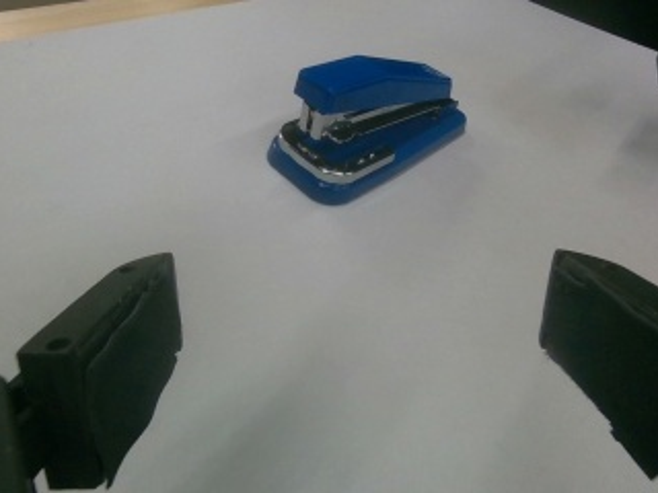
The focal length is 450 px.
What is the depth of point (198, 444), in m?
0.143
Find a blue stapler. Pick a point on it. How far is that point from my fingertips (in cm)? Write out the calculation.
Where the fingertips would meet: pixel (354, 276), depth ~ 11.4 cm
Blue stapler: pixel (381, 116), depth ~ 24.4 cm
Forward = object depth - fingertip depth = 24.4 - 11.4 = 13.0 cm
Right of the fingertips ~ 2.6 cm
Down from the fingertips ~ -7.9 cm
Total distance = sqrt(forward**2 + right**2 + down**2) = sqrt(13.0**2 + 2.6**2 + (-7.9)**2) = 15.4 cm
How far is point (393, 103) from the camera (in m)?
0.245
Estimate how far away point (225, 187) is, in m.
0.226
